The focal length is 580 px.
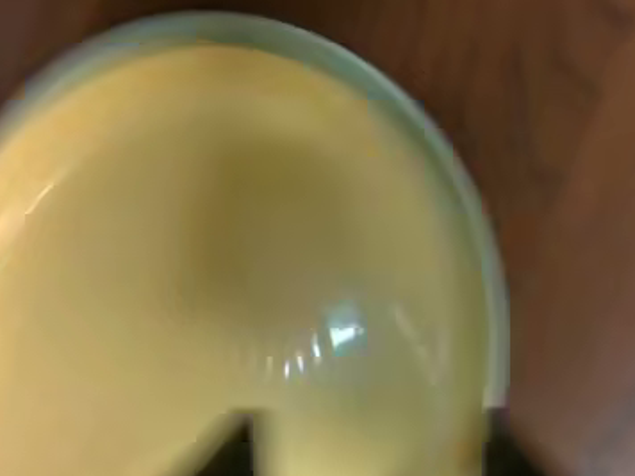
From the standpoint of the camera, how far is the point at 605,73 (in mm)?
164

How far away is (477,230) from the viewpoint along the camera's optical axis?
0.172 metres

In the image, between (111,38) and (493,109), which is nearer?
(493,109)

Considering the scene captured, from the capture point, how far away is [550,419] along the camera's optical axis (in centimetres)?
16.4

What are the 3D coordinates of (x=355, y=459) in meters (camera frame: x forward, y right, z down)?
(0.170, 0.012, 0.066)

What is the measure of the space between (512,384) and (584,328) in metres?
0.026

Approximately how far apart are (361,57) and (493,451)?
0.462 ft

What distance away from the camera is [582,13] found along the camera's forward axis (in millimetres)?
167

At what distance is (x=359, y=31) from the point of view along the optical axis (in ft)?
0.622

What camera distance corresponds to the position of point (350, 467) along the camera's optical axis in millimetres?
170

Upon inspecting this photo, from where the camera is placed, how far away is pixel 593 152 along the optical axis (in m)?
0.164

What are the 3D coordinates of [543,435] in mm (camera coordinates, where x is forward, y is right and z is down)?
(164, 67, 58)

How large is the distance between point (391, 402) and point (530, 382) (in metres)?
0.042

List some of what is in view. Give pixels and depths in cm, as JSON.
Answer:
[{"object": "yellow plate", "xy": [173, 268], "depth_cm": 19.3}]

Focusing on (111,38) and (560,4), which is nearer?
(560,4)

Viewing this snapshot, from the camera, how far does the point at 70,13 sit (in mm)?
227

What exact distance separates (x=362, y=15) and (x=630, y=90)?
0.086m
